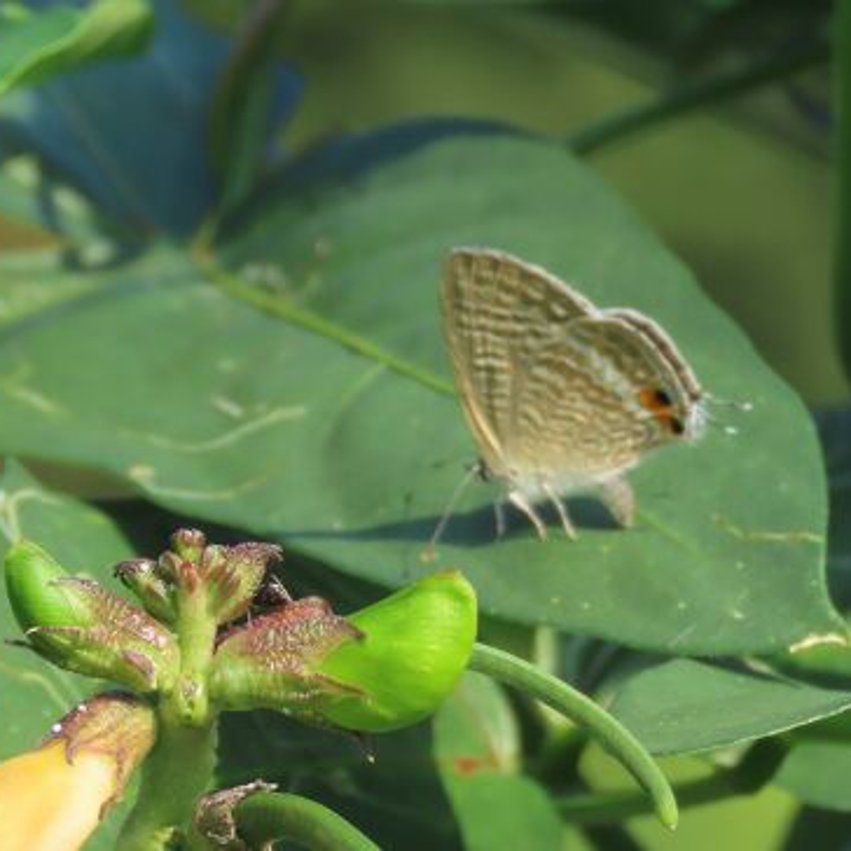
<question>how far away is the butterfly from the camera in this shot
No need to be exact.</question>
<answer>Looks like 23 cm.</answer>
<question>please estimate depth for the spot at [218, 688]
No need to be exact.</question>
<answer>Its depth is about 17 cm.</answer>
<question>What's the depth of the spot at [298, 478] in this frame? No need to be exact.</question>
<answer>Its depth is about 21 cm.</answer>
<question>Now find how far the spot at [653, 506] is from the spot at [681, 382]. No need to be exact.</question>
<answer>approx 1 cm</answer>
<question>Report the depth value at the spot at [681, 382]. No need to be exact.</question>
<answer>The spot at [681, 382] sits about 21 cm away.</answer>
